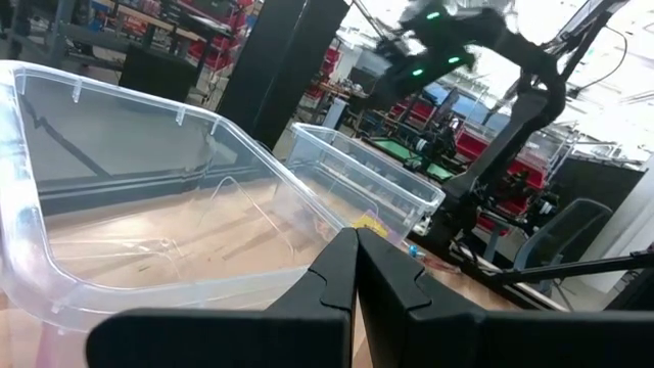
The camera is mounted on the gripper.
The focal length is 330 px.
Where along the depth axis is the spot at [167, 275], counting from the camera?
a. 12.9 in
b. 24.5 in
a
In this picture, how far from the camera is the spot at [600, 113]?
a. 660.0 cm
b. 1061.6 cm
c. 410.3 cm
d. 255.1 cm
c
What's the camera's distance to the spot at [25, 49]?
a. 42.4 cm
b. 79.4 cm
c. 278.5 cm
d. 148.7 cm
c
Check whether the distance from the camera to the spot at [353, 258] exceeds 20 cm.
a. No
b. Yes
a
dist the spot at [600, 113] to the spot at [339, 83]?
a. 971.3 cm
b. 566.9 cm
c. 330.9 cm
c
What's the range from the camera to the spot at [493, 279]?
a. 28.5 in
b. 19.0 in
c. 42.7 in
a
